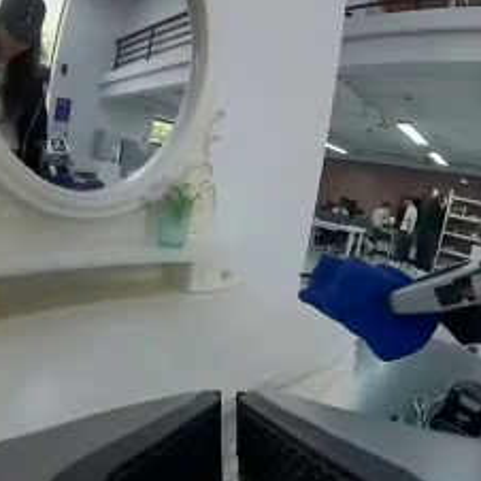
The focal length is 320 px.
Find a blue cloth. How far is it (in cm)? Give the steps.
Position in the image: (354, 292)
Endpoints: (320, 261), (427, 342)
Apparent size = sqrt((427 - 320)^2 + (342 - 261)^2) = 134 px
Actual size: about 14.1 cm
Depth = focal length * actual size / apparent size = 320 * 14.1 / 134 = 33.7 cm
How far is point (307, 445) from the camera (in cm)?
7.2
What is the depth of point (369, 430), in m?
0.08
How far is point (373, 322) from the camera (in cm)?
30.8
